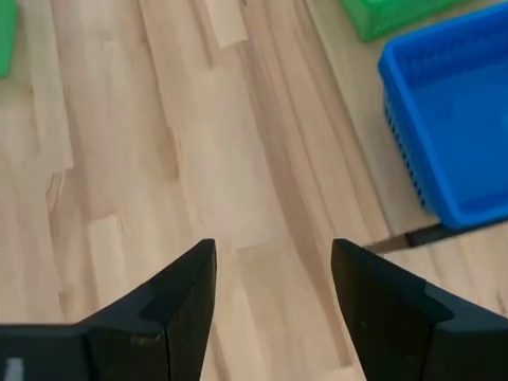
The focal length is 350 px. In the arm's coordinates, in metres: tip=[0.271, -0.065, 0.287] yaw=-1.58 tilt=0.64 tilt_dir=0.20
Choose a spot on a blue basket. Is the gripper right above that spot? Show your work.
Blue basket: pixel (485, 73)
Going straight down, the gripper lands at: (295, 276)
Gap right in the picture: about 0.141 m
Gap up in the picture: about 0.135 m
Picture right, in the arm's axes = (cos(yaw), sin(yaw)) = (cos(-1.58), sin(-1.58)) = (-0.009, -1.000)
Picture up, in the arm's axes = (-sin(yaw), cos(yaw)) = (1.000, -0.009)
Move = gap right * picture right + gap up * picture up = 0.141 * (-0.009, -1.000) + 0.135 * (1.000, -0.009) = (0.134, -0.142) m
Target = tip + move = (0.271, -0.065) + (0.134, -0.142) = (0.405, -0.207) m
Distance to move = sqrt(0.134^2 + (-0.142)^2) = 0.195 m
Lined up (within 0.02 m)? 0.195 >= 0.02, so no
